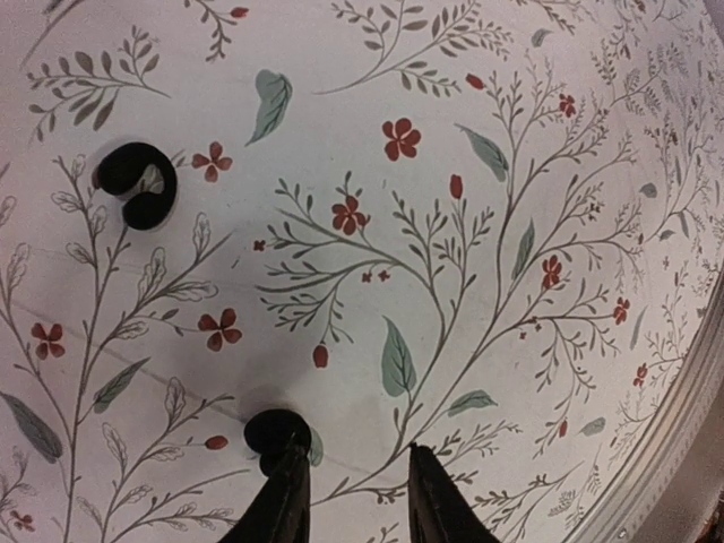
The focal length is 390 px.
The camera's distance to the surface at (102, 359) comes out to 0.11 m.
The segment joining the surface at (419, 317) and the surface at (60, 353) has a length of 0.13 m.
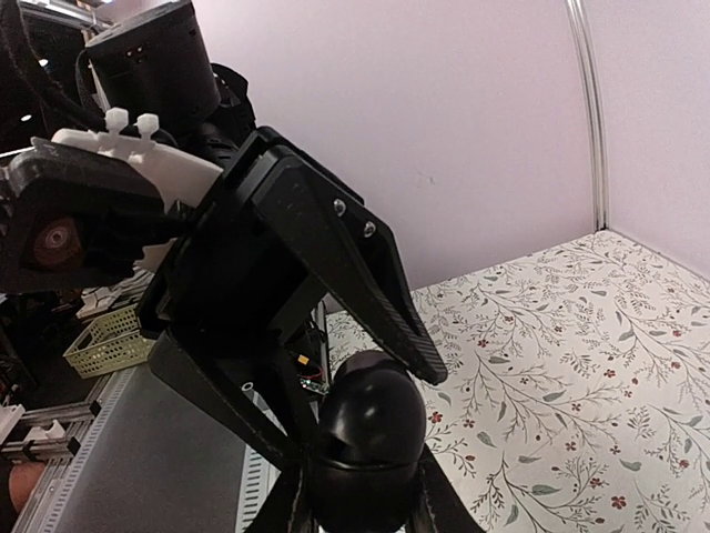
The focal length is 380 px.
The camera's distance to the surface at (170, 452) comes out to 0.49 m.
The segment joining the surface at (382, 425) and the surface at (526, 348) has a length of 0.53 m.
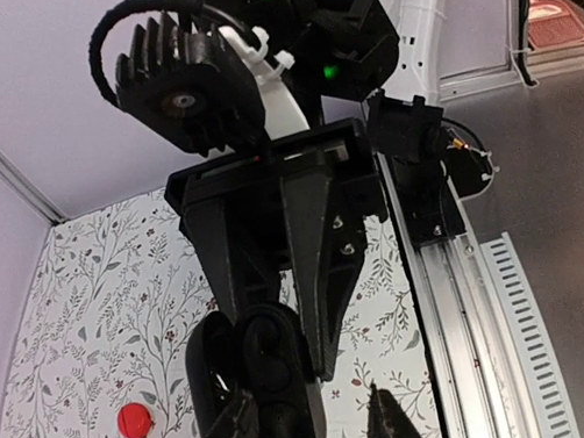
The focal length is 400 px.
The camera's distance to the surface at (180, 2) comes out to 0.13 m.
The segment joining the surface at (75, 192) and the surface at (240, 286) has a length of 0.79 m.
